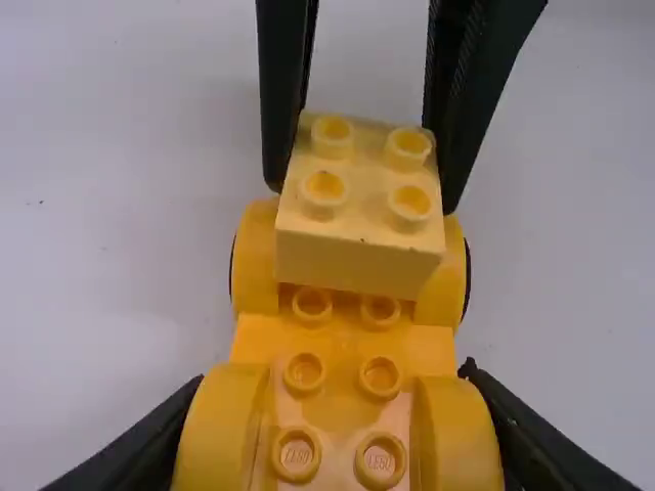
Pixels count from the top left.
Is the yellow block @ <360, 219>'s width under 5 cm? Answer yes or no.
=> yes
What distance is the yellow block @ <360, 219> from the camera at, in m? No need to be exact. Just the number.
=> 0.08
